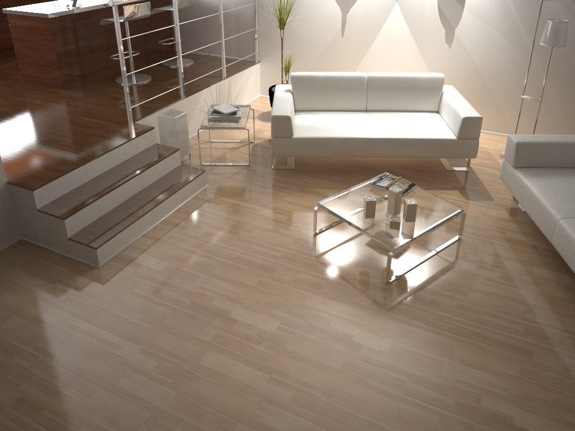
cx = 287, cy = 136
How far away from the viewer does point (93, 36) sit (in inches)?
212

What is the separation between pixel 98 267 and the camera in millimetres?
3189

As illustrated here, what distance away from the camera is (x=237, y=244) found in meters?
3.42

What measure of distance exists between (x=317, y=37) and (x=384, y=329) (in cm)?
376

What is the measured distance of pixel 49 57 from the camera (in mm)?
5046

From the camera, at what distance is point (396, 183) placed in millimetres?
3607

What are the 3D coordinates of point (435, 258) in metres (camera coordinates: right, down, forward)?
(0.99, 0.81, 3.28)

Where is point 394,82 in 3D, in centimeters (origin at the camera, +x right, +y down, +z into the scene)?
(101, -51, 465)

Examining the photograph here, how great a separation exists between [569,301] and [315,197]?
73.9 inches

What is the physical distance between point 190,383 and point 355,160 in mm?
2695

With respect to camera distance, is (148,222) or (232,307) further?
(148,222)

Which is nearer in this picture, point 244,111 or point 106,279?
point 106,279

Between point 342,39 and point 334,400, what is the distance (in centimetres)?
407

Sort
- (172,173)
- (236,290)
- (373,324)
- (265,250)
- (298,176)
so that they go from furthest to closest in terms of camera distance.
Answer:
(298,176)
(172,173)
(265,250)
(236,290)
(373,324)

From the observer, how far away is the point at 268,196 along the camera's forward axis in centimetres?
403

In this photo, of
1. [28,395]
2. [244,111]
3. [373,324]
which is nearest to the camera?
[28,395]

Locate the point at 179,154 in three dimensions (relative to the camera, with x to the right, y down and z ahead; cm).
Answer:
(-92, 15, 418)

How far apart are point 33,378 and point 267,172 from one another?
7.98 feet

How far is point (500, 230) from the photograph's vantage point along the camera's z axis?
3.57m

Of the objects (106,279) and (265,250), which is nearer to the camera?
(106,279)

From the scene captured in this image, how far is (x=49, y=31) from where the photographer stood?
4908 mm

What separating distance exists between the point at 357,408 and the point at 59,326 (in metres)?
1.66

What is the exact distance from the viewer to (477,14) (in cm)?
488
